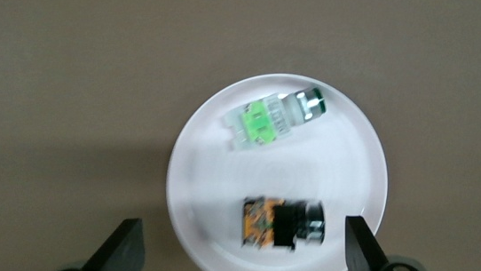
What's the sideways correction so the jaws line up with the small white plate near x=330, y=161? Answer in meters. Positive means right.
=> 0.069
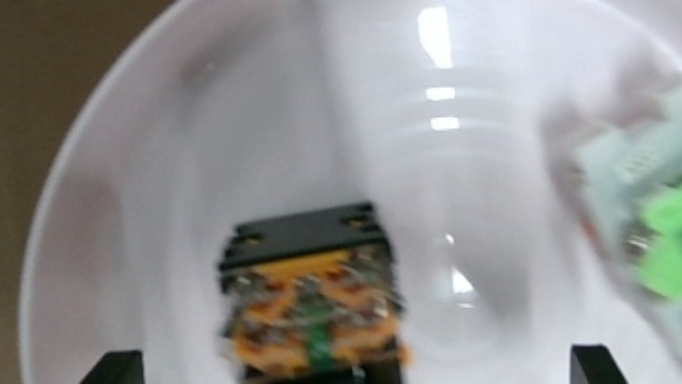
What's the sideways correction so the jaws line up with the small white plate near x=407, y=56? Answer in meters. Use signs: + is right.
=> 0.011
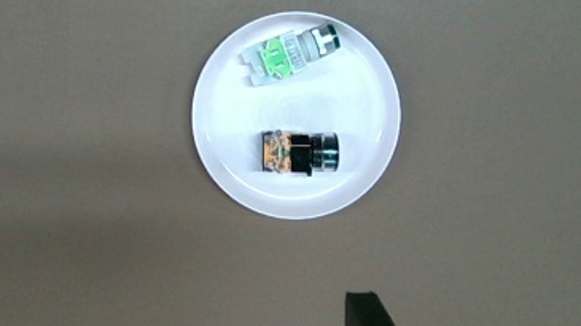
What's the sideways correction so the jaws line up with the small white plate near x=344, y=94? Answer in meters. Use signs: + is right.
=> 0.141
